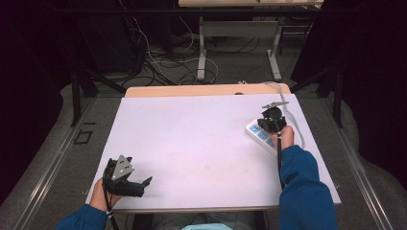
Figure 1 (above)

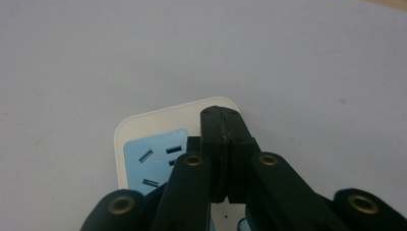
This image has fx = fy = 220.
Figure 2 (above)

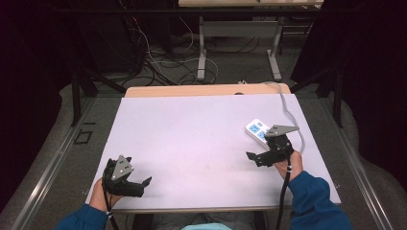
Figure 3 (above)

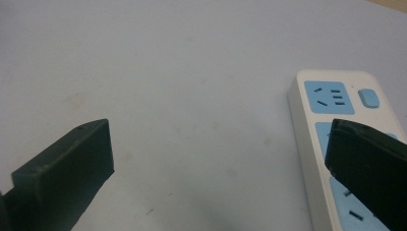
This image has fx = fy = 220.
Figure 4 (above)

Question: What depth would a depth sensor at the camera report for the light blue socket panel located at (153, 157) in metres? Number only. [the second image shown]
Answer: 0.111

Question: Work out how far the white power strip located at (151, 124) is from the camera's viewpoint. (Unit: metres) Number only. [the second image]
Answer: 0.119

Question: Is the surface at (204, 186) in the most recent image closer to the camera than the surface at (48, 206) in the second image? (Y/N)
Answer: N

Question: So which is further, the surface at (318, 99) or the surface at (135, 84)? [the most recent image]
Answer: surface at (135, 84)

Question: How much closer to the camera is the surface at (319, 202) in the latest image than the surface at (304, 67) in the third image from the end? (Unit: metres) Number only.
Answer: 0.025

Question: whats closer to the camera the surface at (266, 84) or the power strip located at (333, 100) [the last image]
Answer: power strip located at (333, 100)

